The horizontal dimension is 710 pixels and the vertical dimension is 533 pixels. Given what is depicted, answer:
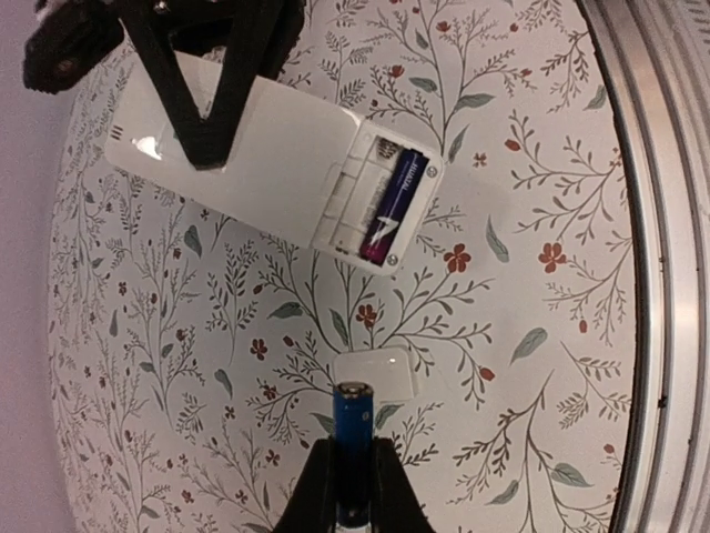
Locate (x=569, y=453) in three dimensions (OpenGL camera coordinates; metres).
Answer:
(0.144, -0.128, -0.200)

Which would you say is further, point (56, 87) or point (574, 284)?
point (574, 284)

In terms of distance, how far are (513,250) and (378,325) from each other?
0.341 feet

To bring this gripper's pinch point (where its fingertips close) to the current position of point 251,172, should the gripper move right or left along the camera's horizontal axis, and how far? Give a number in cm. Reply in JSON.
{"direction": "left", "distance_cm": 3.7}

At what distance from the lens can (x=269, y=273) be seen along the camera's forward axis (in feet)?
0.971

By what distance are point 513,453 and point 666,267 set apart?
0.160m

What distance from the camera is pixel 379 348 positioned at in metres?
0.252

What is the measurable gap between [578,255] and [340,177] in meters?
0.170

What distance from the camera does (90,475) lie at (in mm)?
389

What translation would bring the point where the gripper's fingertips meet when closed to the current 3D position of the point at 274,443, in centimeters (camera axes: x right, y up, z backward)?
(-6.3, -9.7, -18.8)

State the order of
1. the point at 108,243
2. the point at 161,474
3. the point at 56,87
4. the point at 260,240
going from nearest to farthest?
the point at 56,87, the point at 260,240, the point at 161,474, the point at 108,243

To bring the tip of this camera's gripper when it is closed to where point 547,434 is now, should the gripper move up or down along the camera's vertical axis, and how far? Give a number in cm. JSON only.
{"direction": "down", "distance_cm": 6.1}

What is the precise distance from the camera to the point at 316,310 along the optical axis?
0.277m

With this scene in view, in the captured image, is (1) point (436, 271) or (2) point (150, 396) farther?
(2) point (150, 396)

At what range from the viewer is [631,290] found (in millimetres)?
197

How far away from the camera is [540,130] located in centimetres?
22.8

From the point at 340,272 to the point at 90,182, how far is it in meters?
0.394

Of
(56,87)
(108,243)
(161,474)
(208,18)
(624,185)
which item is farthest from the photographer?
(108,243)

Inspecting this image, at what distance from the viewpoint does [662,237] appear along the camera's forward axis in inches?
7.49

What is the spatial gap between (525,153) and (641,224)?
0.094 metres

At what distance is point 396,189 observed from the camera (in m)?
0.135

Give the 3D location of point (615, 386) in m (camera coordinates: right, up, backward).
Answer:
(0.170, -0.081, -0.194)

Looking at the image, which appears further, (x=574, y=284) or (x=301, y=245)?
(x=574, y=284)

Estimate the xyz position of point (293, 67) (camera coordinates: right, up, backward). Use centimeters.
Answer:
(-5.3, 17.4, -30.9)

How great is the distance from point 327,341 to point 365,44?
9.55 inches

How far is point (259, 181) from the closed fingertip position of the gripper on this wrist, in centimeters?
9.7

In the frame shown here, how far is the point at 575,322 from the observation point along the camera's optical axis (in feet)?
0.688
